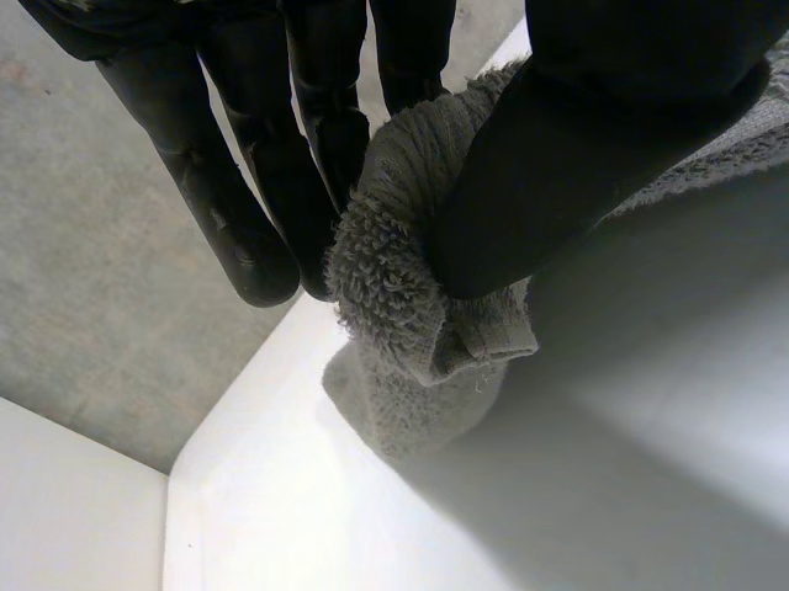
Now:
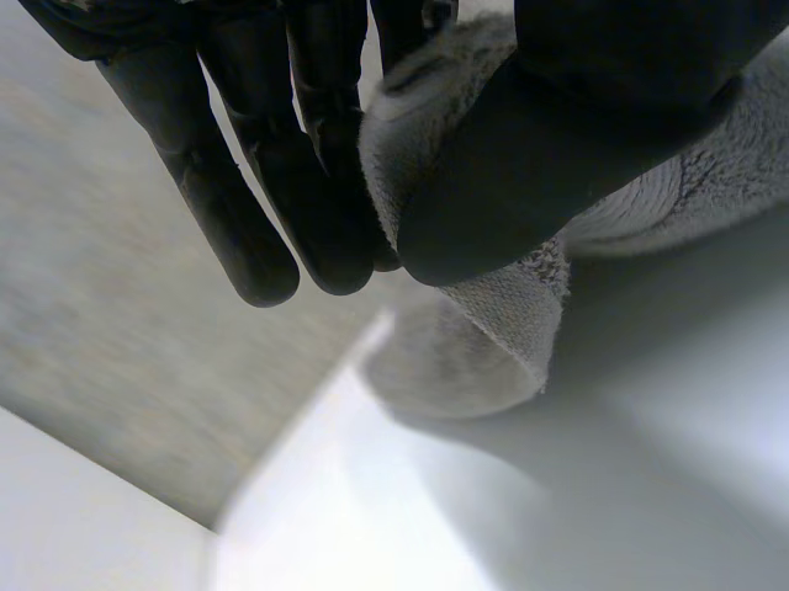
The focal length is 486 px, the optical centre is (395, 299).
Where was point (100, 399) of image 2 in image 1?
[52, 365]
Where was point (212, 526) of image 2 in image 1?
[169, 471]
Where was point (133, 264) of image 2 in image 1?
[76, 240]
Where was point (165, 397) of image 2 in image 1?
[115, 360]
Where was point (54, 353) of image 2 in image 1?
[3, 326]
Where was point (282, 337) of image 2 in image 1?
[222, 304]
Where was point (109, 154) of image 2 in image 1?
[42, 135]
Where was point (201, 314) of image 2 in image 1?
[145, 285]
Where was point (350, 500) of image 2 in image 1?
[285, 441]
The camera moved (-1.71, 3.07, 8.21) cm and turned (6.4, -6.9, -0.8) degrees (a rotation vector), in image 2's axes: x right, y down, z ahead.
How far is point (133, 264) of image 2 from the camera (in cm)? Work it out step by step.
Match in image 1: (76, 240)
Lens distortion: small
Corrected for the turn = (76, 240) rotated by (-6.4, 6.9, 0.8) degrees = (156, 293)
Parallax in y = 293 − 264 = 29 px
Pixels from centre = 293 − 299 = -6 px
Depth = (focal length × move down − pixels from centre × move ahead) ÷ parallax = (486 × 3.07 − (-6) × 8.21) ÷ 29 = (1492.02 − (-49.26)) ÷ 29 = 1541.28 ÷ 29 = 53.1 cm
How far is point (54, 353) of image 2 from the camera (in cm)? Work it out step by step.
Match in image 1: (3, 326)
Lens distortion: small
Corrected for the turn = (3, 326) rotated by (-6.4, 6.9, 0.8) degrees = (87, 372)
Parallax in x = 87 − 54 = 33 px
Pixels from centre = 87 − 395 = -308 px
Depth = (focal length × move right − pixels from centre × move ahead) ÷ parallax = (486 × (-1.71) − (-308) × 8.21) ÷ 33 = (-831.06 − (-2528.68)) ÷ 33 = 1697.62 ÷ 33 = 51.4 cm
